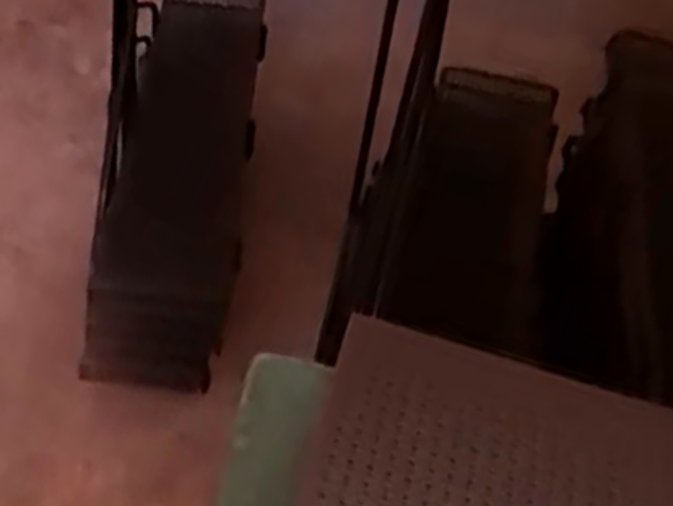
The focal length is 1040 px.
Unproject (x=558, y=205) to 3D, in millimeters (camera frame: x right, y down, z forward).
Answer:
(298, -66, 1478)

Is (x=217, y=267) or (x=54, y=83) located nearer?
(x=217, y=267)

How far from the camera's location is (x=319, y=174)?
1540mm

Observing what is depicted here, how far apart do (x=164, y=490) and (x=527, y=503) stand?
2.401 feet

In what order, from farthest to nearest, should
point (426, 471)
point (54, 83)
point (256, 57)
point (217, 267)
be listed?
point (54, 83)
point (256, 57)
point (217, 267)
point (426, 471)

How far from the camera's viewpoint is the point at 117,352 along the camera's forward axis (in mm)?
1173

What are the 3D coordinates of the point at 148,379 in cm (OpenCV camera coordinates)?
(-21.4, 14.5, 118.3)

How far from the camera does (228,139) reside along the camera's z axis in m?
1.304

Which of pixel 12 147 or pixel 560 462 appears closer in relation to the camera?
pixel 560 462

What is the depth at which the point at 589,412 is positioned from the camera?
53.2 cm

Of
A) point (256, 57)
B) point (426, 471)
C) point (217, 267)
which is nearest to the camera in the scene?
point (426, 471)

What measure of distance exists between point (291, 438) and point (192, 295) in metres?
0.633

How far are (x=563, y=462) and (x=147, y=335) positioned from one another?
71.3 cm

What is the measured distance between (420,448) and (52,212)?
3.232 feet

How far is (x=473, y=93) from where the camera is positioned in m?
1.410

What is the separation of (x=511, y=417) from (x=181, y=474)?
697 millimetres

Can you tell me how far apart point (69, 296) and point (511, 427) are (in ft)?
2.827

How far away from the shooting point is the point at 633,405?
544 millimetres

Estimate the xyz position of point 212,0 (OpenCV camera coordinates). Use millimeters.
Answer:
(-170, -346, 1408)

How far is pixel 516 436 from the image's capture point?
0.510 m

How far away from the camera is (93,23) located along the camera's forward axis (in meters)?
1.640

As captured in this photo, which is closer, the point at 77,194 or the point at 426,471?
the point at 426,471

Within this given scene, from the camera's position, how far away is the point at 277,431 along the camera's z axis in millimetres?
515
